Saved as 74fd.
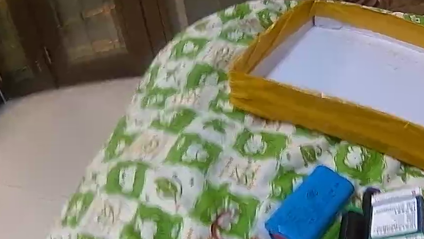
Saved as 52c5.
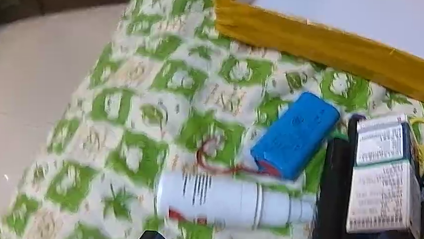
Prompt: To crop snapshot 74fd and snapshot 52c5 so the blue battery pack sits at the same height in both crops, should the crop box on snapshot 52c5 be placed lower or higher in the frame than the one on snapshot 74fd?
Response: higher

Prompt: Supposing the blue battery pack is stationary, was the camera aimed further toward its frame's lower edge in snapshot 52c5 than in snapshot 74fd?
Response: yes

